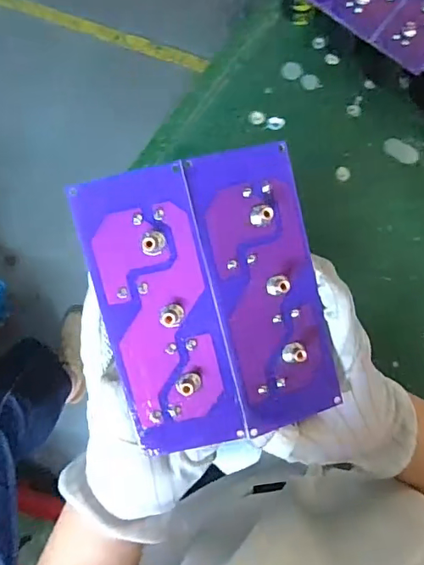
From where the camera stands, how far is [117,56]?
1.693 m

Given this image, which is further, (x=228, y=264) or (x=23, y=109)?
(x=23, y=109)

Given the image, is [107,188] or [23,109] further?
[23,109]

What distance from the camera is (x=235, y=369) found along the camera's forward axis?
242 millimetres

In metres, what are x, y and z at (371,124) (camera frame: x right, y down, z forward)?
(0.165, -0.164, 0.507)

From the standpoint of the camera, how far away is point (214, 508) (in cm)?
41.3

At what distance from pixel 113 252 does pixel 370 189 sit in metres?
0.334

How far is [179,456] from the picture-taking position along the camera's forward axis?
28.3 centimetres

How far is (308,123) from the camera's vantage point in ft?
1.656

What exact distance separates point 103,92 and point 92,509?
5.414 feet

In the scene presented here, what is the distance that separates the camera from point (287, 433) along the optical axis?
254 millimetres

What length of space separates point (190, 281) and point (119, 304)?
36 millimetres

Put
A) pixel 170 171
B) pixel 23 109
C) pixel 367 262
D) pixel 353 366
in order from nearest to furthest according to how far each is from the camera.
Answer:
1. pixel 170 171
2. pixel 353 366
3. pixel 367 262
4. pixel 23 109

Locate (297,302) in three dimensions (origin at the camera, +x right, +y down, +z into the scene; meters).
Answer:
(0.043, 0.010, 0.250)

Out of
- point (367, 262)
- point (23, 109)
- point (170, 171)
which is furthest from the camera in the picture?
point (23, 109)

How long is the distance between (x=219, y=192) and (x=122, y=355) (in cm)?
9.1

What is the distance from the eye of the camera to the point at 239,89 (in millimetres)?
507

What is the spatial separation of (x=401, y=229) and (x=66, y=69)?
1.547 meters

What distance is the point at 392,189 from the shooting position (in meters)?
0.492

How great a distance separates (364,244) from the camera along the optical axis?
486 mm

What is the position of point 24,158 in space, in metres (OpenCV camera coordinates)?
(-0.650, -0.434, 1.845)

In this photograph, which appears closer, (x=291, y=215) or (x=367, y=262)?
(x=291, y=215)

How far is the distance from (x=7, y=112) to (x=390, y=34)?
162.5cm
